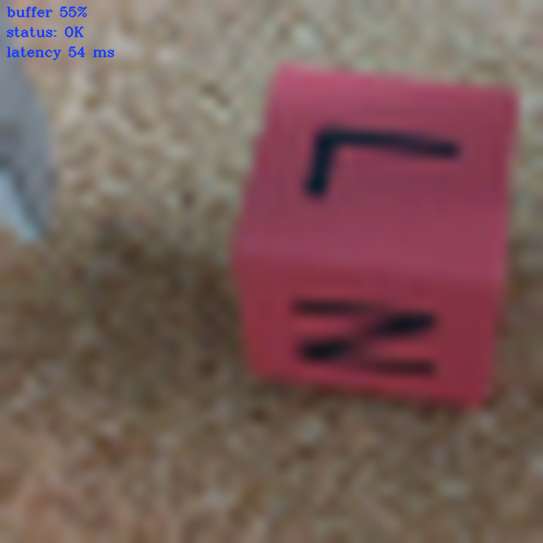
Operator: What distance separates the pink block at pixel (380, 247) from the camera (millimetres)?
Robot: 161
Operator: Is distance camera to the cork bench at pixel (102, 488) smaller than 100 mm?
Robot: no
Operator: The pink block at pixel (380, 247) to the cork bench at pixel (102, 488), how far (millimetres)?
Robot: 53
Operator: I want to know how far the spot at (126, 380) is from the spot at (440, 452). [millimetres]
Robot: 47
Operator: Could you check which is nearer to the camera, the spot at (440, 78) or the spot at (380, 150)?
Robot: spot at (380, 150)
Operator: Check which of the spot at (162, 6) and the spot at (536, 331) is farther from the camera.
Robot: spot at (162, 6)
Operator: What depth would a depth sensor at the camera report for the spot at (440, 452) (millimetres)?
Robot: 181
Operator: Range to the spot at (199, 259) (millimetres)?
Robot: 202
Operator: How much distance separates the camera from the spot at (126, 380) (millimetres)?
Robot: 190
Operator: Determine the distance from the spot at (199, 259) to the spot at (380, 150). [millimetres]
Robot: 44
